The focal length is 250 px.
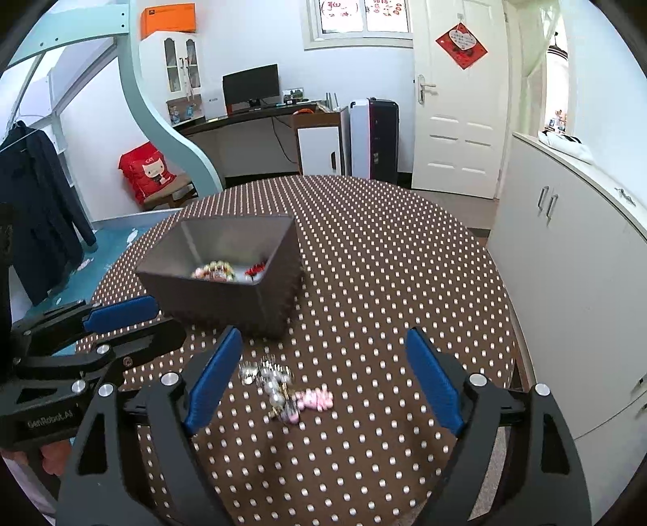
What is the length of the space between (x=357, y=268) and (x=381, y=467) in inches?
7.76

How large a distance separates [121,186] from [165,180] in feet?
1.218

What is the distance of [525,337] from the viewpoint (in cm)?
75.4

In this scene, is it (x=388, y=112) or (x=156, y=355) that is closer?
(x=156, y=355)

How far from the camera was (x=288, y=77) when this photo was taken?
1658mm

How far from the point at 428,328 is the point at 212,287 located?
180 millimetres

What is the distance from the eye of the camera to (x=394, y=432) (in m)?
0.136

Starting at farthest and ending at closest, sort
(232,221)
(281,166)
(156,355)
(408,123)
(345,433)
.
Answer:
(281,166), (408,123), (232,221), (345,433), (156,355)

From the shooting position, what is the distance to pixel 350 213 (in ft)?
1.191

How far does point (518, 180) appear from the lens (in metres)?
0.835

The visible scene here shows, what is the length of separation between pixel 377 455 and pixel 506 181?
51.58 inches

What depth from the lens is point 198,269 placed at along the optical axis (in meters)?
0.263

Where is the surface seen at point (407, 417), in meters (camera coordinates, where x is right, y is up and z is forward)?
(0.059, -0.108, 0.144)

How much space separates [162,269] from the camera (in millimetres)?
230

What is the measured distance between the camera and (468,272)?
24.6cm

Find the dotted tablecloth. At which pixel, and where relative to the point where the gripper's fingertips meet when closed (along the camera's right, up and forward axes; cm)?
(384, 259), offset (6.8, 4.2, 14.7)

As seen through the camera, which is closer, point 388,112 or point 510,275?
point 510,275

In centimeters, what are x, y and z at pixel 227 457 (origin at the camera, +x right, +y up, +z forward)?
(-6.6, -13.4, 12.6)
